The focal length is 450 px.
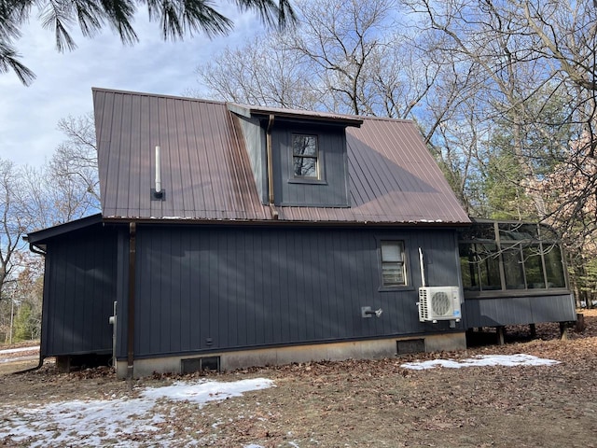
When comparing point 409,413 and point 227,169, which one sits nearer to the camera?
point 409,413

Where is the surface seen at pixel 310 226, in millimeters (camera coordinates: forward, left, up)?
(9172, -239, -48)

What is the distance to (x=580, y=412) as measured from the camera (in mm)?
5160

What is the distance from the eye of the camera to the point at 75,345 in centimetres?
905

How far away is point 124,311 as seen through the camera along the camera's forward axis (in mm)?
7773

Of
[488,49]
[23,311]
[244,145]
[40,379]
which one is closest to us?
[488,49]

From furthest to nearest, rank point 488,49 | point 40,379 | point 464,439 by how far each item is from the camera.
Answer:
point 40,379
point 488,49
point 464,439

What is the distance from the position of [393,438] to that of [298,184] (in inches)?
233

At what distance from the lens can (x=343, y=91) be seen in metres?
22.5

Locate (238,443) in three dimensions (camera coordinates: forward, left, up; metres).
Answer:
(4.28, 0.58, -2.11)

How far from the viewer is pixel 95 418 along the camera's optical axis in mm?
5246

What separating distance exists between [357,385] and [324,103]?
19.1 meters

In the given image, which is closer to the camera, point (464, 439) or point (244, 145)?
point (464, 439)

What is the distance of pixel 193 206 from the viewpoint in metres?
8.48

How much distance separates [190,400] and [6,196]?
2566cm

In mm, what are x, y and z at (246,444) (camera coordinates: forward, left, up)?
(4242, 492, -2095)

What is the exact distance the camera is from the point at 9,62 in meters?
3.43

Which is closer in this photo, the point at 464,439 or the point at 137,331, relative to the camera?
the point at 464,439

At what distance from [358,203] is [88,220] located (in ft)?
18.4

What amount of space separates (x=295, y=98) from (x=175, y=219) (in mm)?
16763

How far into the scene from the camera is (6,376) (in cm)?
916

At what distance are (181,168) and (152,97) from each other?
8.56ft

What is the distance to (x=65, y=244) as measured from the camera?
928 centimetres
